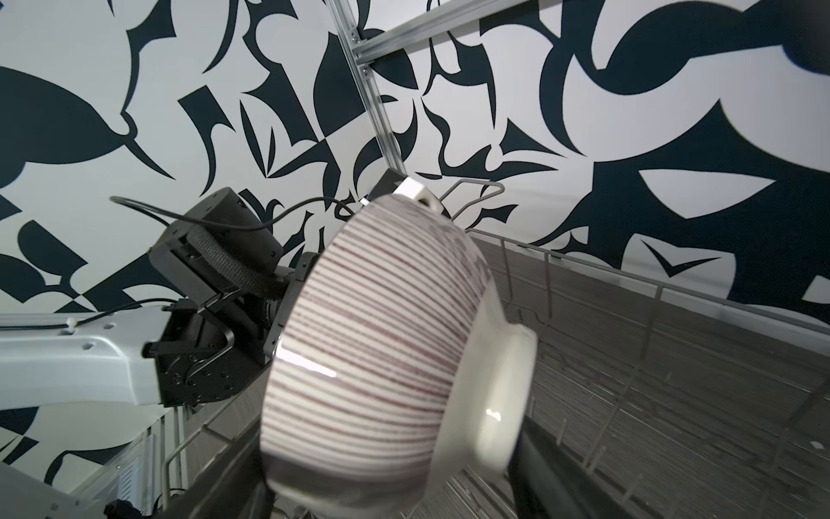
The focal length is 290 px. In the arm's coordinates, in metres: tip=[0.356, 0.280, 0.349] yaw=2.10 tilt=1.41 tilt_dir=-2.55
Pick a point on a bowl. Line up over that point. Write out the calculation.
Bowl: at (381, 336)
Going straight down, the gripper lands: below the image
Gap right in the image ≈ 0.011 m
Gap up in the image ≈ -0.001 m
Image right, in the arm's axes = (cos(yaw), sin(yaw)) = (cos(2.10), sin(2.10)) = (-0.505, 0.863)
Image up, in the arm's axes = (-sin(yaw), cos(yaw)) = (-0.863, -0.505)
Move = gap right · image right + gap up · image up = 0.011 · (-0.505, 0.863) + (-0.001) · (-0.863, -0.505) = (-0.005, 0.010) m
Goal = tip + move = (0.356, 0.280) + (-0.005, 0.010) = (0.351, 0.290) m
Distance to move = √((-0.005)² + 0.010²) = 0.011 m
Lined up to begin with (within 0.02 m)? 0.011 < 0.02, so yes
